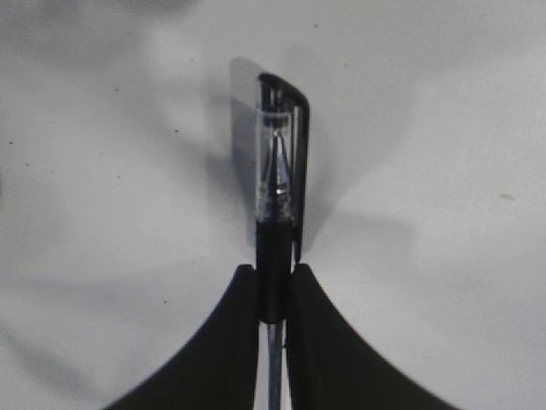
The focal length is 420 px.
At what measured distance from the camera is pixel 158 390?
64 millimetres

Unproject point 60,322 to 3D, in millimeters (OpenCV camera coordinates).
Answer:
(-81, 51, 160)

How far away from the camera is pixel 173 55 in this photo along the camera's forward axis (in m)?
0.12

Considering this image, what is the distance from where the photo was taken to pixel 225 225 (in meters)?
0.14

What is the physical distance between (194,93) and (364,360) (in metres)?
0.09

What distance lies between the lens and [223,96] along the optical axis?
12.1cm

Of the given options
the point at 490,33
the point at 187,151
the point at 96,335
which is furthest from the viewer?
the point at 96,335

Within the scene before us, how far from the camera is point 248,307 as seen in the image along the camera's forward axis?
0.09 metres

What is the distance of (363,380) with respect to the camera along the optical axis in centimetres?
6.6

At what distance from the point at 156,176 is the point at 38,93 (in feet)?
0.14

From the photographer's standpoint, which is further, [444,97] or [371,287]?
[371,287]

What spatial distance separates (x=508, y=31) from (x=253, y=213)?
3.35 inches

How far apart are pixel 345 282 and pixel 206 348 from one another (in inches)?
2.77

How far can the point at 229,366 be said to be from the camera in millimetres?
71

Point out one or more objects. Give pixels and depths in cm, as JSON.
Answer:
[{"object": "pen", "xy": [275, 205], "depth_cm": 10.1}]

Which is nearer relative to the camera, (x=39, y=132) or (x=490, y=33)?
(x=490, y=33)

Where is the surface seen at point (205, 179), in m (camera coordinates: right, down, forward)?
(-0.022, -0.003, 0.131)

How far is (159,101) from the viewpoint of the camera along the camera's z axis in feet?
0.41
